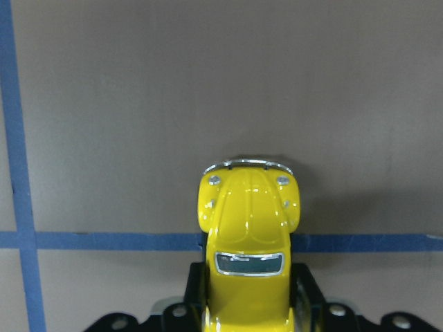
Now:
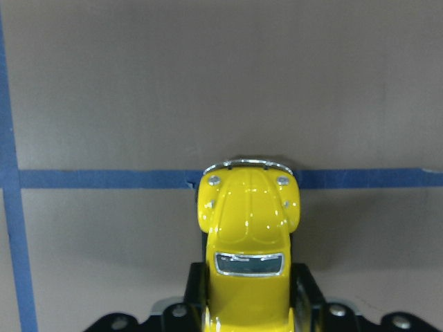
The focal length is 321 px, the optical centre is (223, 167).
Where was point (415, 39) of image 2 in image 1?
[422, 112]
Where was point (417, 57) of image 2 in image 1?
[423, 129]
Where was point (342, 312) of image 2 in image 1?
on the gripper
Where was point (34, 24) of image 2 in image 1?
[51, 93]
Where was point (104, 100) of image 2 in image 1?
[119, 166]
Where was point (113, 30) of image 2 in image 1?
[129, 101]
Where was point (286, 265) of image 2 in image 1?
moved
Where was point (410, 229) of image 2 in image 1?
[414, 291]
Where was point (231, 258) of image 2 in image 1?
moved
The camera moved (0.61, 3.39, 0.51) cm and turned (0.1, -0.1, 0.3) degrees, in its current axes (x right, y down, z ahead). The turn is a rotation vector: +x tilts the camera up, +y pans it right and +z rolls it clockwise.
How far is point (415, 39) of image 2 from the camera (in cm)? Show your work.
In image 1: (422, 112)
Lens distortion: small
Corrected for the turn = (422, 112) rotated by (-0.1, 0.1, -0.3) degrees = (422, 111)
Disparity in y = 111 - 39 = 72 px
Pixels from centre = 111 - 167 = -56 px
Depth = (focal length * move down - pixels from centre * move ahead) / disparity = (321 * 3.39 - (-56) * 0.51) / 72 = (1088.19 - (-28.56)) / 72 = 1116.75 / 72 = 15.5 cm
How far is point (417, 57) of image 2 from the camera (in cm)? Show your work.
In image 1: (423, 129)
Lens distortion: small
Corrected for the turn = (423, 129) rotated by (-0.1, 0.1, -0.3) degrees = (424, 128)
Disparity in y = 128 - 57 = 71 px
Pixels from centre = 128 - 167 = -39 px
Depth = (focal length * move down - pixels from centre * move ahead) / disparity = (321 * 3.39 - (-39) * 0.51) / 71 = (1088.19 - (-19.89)) / 71 = 1108.08 / 71 = 15.6 cm
